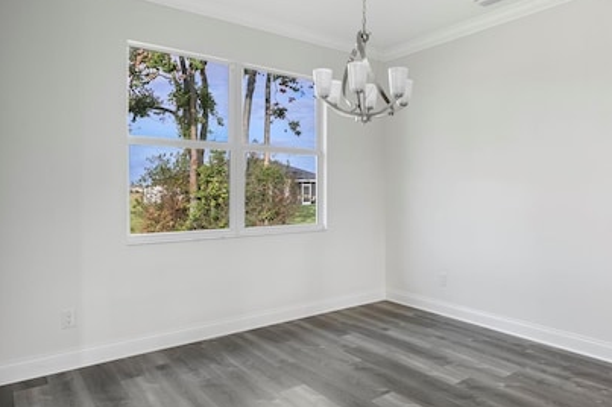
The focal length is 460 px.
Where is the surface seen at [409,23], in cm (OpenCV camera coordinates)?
(98, -169, 414)

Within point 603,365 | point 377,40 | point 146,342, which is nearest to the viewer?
point 603,365

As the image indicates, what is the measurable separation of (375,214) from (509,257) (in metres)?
1.65

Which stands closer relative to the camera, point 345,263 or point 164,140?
point 164,140

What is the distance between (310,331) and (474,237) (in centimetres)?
171

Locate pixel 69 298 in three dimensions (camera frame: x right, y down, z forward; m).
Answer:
(-1.61, 0.65, 3.47)

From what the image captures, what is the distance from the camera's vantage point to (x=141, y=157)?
12.5 ft

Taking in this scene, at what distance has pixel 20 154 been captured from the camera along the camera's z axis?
10.8 feet

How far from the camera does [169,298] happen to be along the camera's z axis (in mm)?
3856

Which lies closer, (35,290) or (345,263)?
(35,290)

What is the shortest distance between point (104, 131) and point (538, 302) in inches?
142

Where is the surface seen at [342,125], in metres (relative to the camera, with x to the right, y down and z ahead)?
(0.40, -0.82, 4.74)

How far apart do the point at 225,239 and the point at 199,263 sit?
0.29m

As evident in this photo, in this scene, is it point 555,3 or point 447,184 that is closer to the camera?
point 555,3

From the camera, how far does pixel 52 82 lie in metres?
3.39

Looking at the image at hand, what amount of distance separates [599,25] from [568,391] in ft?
8.49

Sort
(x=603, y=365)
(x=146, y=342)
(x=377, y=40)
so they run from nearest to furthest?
(x=603, y=365) < (x=146, y=342) < (x=377, y=40)

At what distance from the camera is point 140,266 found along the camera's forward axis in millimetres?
3738

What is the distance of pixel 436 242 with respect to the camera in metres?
4.45

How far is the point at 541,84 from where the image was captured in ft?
11.3

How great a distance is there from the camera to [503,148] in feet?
12.4

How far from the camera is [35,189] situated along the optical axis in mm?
3351

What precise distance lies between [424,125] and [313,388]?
279 cm
